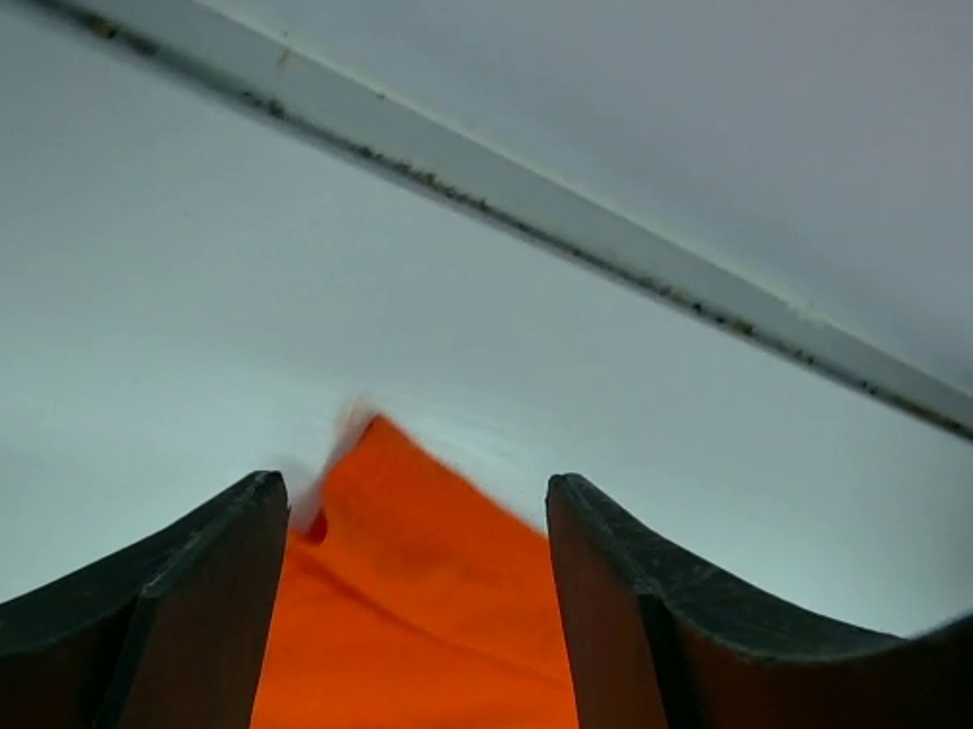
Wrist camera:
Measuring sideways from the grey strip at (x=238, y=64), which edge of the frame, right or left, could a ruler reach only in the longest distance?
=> right
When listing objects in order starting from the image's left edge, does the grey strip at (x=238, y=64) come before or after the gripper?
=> before
